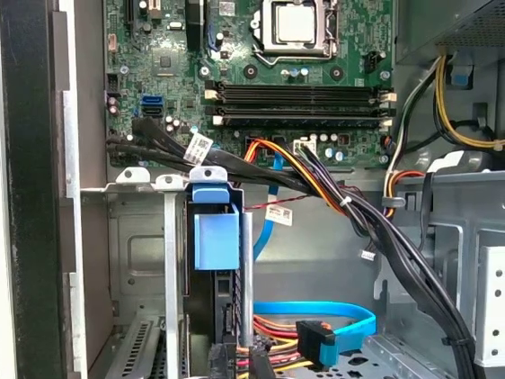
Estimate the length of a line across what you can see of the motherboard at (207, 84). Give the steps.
Physical span ≈ 24.1 cm
Opposite edges: (106, 84), (390, 84)
Span in pixels = 390 − 106 = 284 px
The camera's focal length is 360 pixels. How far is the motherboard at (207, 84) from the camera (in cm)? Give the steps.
Distance = focal length × physical span / span in pixels = 360 × 24.1 / 284 = 30.5 cm
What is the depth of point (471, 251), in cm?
22.3
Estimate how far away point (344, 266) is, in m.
0.338
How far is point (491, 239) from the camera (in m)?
0.209
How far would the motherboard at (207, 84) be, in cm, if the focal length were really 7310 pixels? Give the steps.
Distance = focal length × physical span / span in pixels = 7310 × 24.1 / 284 = 620.3 cm
